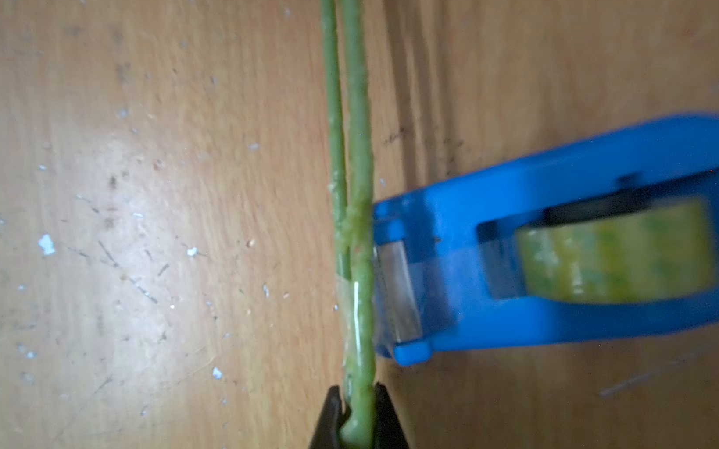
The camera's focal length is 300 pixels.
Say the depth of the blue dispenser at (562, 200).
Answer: 8.4 centimetres
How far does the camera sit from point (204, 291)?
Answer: 11.7 centimetres
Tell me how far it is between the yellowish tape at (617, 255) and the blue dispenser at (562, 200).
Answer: 1.8 centimetres
